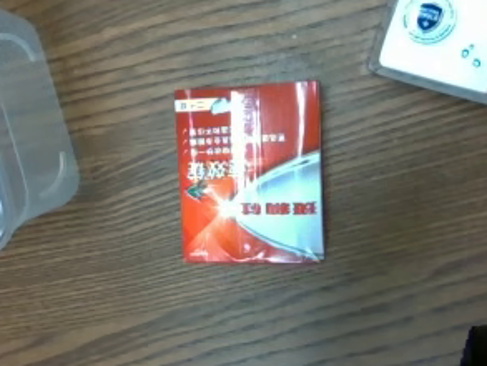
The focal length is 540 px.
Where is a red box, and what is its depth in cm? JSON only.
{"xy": [246, 127], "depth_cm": 25.8}
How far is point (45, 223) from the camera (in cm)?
32.2
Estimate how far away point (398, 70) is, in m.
0.24
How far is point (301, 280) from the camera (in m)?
0.29
